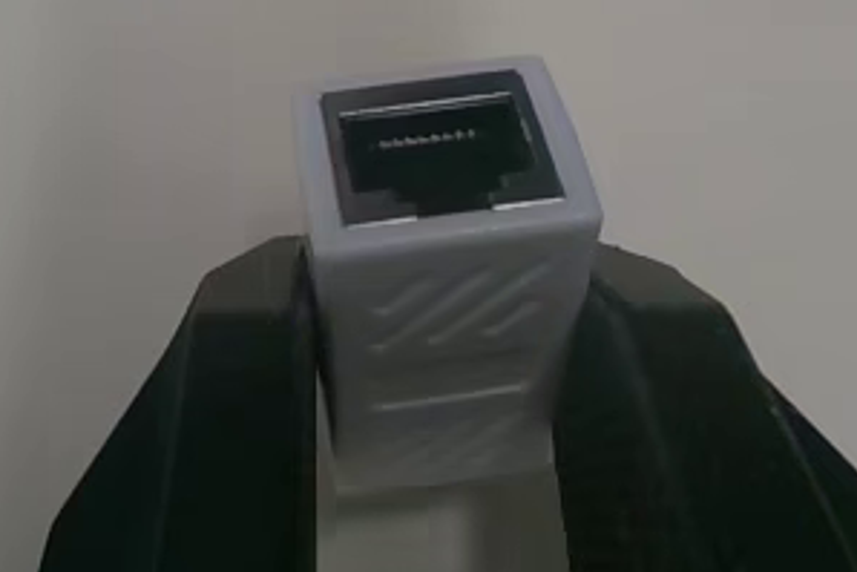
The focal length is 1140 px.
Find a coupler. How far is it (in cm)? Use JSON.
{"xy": [450, 228], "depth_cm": 8.0}
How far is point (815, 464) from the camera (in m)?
0.07
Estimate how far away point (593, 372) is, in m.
0.08
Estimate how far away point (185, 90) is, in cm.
12.4
